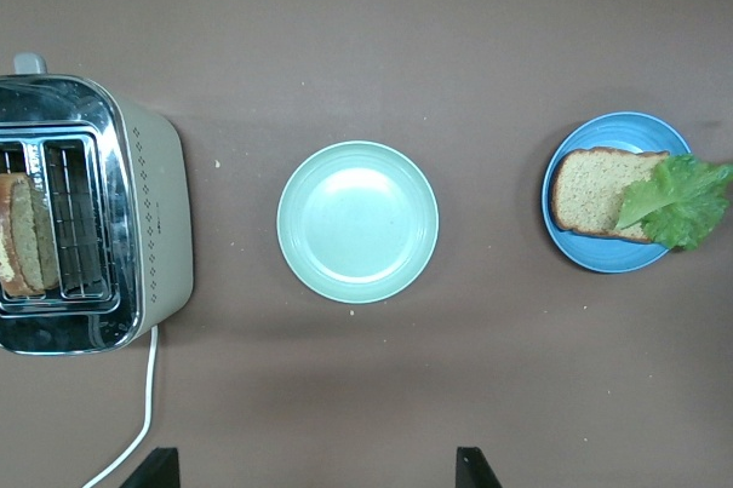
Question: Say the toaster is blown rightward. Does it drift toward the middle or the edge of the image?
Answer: the middle

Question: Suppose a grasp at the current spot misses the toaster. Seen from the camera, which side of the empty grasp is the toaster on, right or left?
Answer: left

